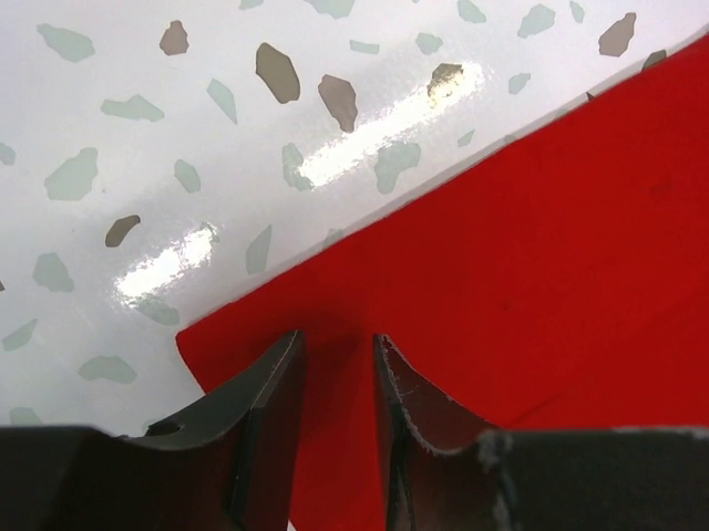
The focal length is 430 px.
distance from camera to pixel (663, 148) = 7.0 inches.
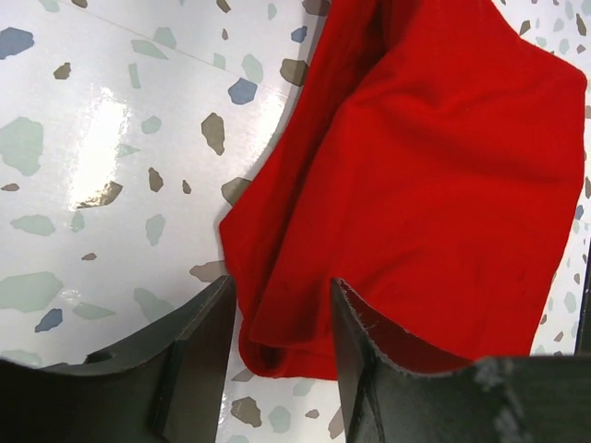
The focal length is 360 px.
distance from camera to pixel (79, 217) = 5.8 inches.
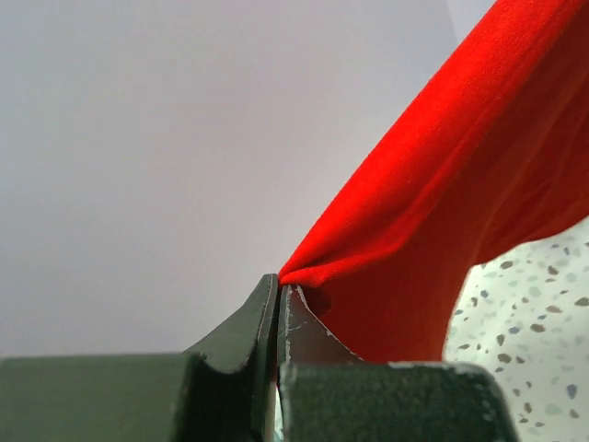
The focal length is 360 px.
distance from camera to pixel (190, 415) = 1.4 inches.
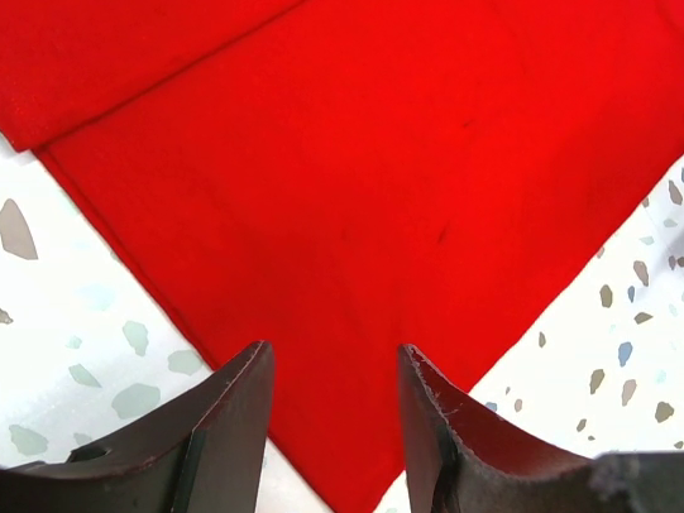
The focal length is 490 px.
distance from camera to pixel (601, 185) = 13.1 inches.
